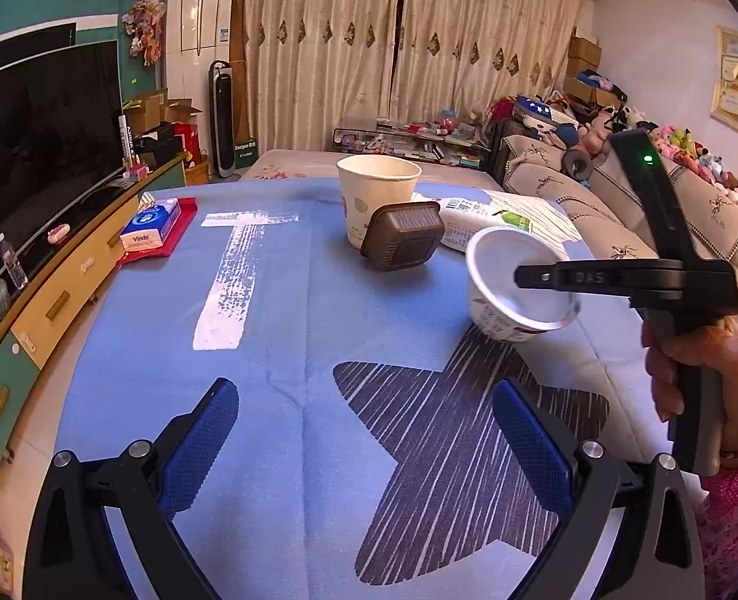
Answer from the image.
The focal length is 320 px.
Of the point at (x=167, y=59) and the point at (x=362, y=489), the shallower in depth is the point at (x=362, y=489).
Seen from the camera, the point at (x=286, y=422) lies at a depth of 17.7 centimetres.
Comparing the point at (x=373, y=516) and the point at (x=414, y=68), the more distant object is the point at (x=414, y=68).
